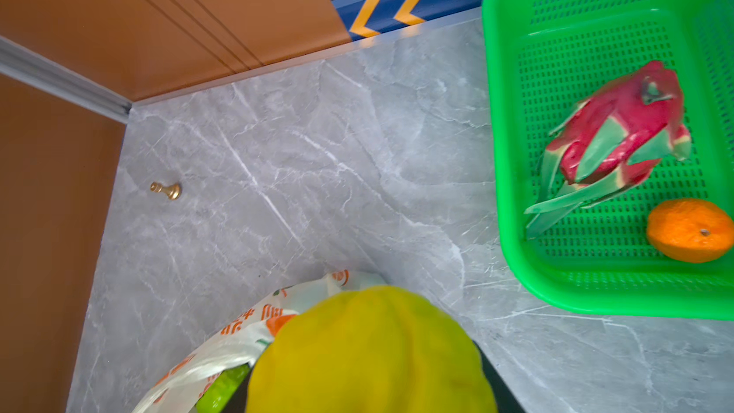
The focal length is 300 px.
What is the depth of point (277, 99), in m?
0.555
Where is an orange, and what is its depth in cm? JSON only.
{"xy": [690, 229], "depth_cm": 27.9}
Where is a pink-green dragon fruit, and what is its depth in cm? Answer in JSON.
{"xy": [618, 138], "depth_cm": 27.1}
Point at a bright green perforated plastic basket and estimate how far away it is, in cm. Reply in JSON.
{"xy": [502, 138], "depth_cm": 30.6}
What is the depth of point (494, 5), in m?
0.349
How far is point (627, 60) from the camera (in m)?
0.372
